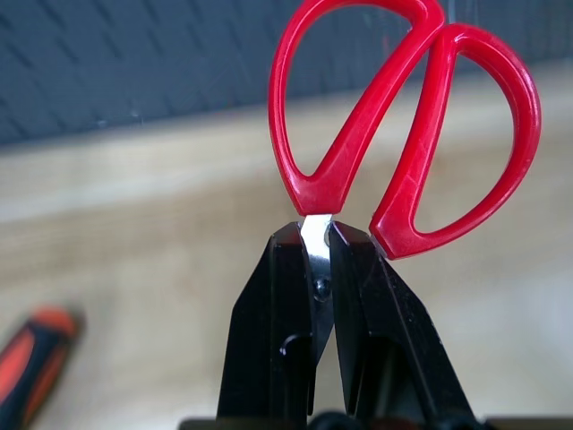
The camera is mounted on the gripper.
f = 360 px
Of the surface at (173,68) and the red scissors at (424,135), which is a longer way from the camera? Answer: The surface at (173,68).
Of the surface at (177,239) and the surface at (88,356), which is a longer way from the camera? Answer: The surface at (177,239).
Of the surface at (381,288) and the surface at (135,79), which is a longer way from the camera? Answer: The surface at (135,79).
Distance of the surface at (152,272) from the lens? Answer: 196 mm.
What depth would a depth sensor at the camera report for the surface at (185,289)? Answer: 193 mm.
